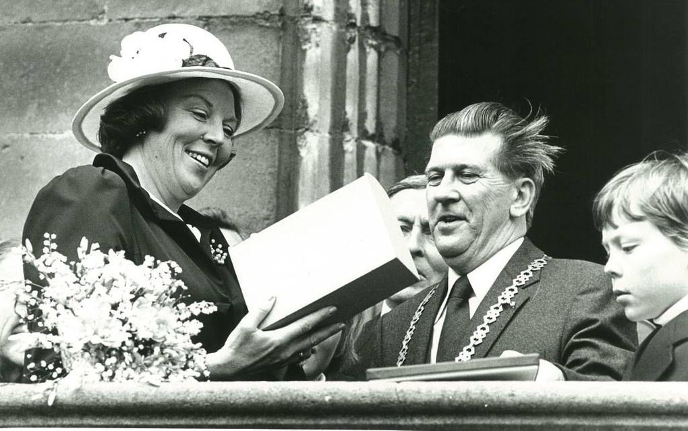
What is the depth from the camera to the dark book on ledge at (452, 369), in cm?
506.5
